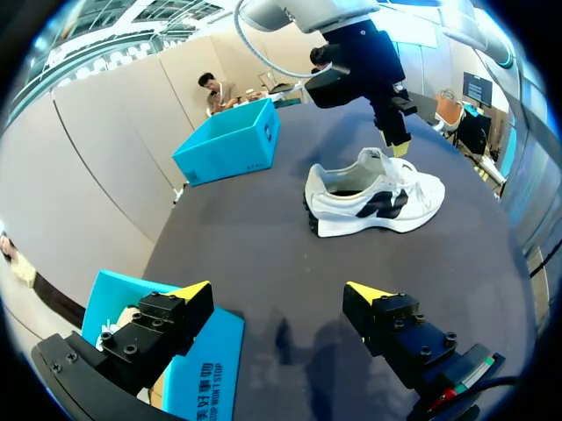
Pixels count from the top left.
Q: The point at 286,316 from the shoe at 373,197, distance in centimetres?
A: 22.5
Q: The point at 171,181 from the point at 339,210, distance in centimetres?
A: 215.3
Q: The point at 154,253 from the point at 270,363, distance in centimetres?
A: 42.1
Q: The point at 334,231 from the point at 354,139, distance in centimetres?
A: 37.9
